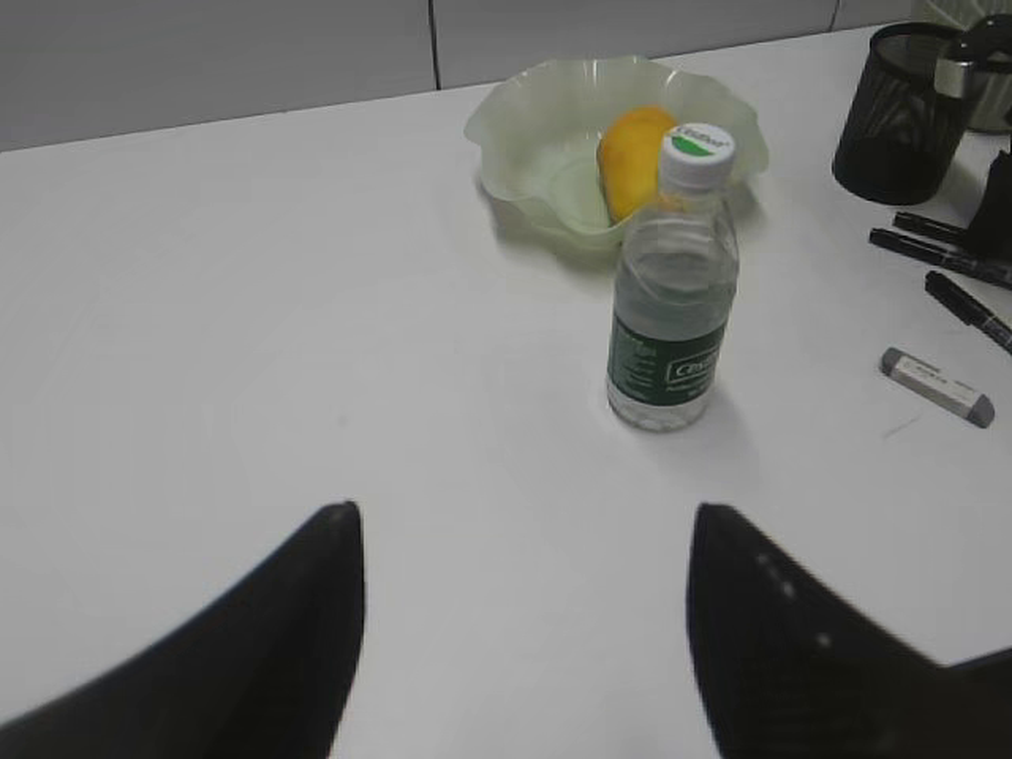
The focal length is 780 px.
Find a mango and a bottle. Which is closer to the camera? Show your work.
Mango: at (630, 143), depth ≈ 53.9 cm
Bottle: at (675, 283), depth ≈ 35.7 cm
Comparison: 35.7 < 53.9
Answer: bottle
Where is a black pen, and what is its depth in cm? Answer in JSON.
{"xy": [974, 315], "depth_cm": 48.5}
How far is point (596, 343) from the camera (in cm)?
48.1
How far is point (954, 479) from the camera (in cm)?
41.0
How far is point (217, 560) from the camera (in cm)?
38.6
